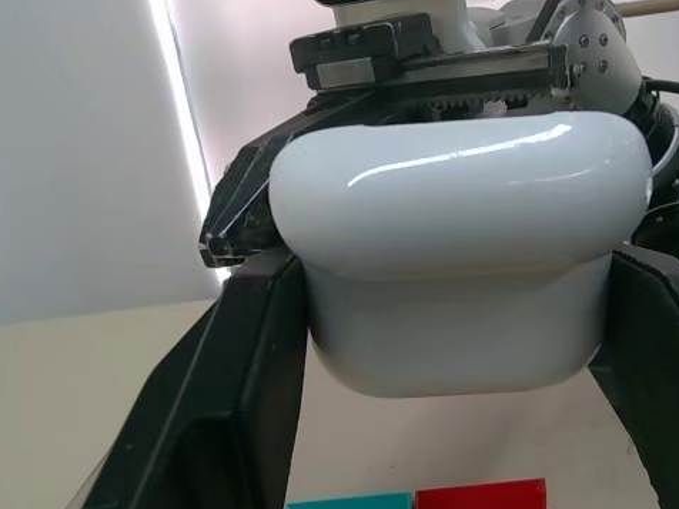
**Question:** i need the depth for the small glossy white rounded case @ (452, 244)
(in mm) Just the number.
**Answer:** 77

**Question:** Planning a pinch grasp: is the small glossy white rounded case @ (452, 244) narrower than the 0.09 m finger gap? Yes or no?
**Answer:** Yes

